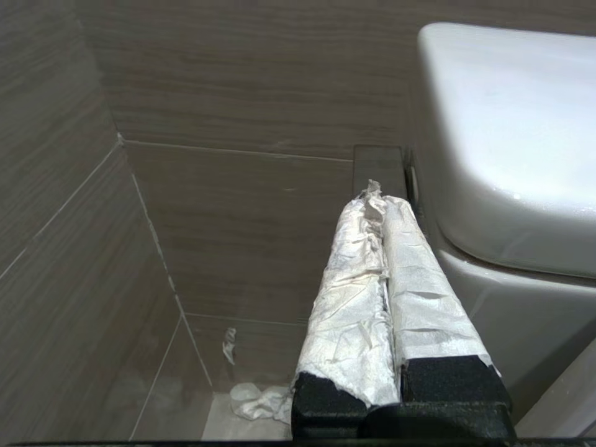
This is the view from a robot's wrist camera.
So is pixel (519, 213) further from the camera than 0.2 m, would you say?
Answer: nope
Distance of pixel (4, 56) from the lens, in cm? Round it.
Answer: ~31 cm
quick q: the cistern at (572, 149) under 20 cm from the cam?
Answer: yep
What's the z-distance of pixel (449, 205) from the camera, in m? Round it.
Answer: ~0.13 m
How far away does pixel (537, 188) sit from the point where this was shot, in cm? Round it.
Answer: ~11 cm
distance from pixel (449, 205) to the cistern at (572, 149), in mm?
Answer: ~46 mm
